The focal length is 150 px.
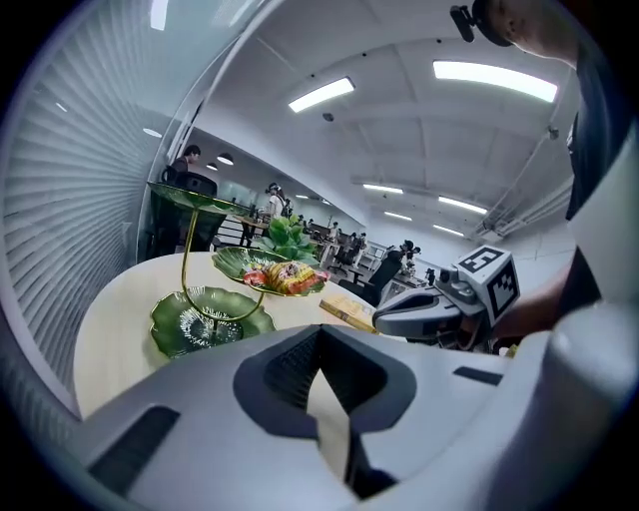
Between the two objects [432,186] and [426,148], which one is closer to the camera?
[426,148]

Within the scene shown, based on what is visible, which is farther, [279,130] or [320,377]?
[279,130]

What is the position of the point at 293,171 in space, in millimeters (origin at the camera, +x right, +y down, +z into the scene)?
(-714, -2185, 3698)

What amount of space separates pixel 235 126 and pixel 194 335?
3.749 metres

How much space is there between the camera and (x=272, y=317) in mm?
328

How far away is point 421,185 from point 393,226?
1856 millimetres

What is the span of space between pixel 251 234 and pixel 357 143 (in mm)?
3525

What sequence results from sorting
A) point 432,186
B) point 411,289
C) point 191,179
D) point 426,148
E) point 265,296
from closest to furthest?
point 411,289 < point 265,296 < point 191,179 < point 426,148 < point 432,186

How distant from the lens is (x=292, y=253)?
0.530 meters

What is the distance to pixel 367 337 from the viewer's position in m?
0.080

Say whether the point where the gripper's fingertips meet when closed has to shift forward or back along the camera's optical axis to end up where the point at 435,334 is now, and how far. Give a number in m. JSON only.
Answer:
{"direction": "forward", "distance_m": 0.033}

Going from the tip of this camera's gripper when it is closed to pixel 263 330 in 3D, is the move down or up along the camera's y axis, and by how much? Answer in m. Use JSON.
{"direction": "down", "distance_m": 0.118}

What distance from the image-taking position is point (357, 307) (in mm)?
595

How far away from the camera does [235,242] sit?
129.86 inches

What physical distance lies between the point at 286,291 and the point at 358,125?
4.076 m

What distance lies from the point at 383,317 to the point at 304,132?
4.588 metres

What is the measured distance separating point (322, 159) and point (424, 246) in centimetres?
466.9

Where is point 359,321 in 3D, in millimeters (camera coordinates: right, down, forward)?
(141, 244, 494)

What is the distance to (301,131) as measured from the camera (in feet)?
10.799

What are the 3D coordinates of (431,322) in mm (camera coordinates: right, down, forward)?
(130, 82, 142)

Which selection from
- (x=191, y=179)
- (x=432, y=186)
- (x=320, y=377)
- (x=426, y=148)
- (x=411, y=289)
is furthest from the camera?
(x=432, y=186)

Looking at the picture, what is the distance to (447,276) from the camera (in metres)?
0.173

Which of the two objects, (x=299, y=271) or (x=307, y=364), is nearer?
(x=307, y=364)

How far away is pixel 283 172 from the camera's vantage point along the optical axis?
352.2 centimetres

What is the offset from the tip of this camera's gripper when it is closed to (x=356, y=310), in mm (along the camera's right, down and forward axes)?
(139, 177, 455)

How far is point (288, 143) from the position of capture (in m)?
3.291

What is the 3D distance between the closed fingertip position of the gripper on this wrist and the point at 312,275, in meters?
0.135
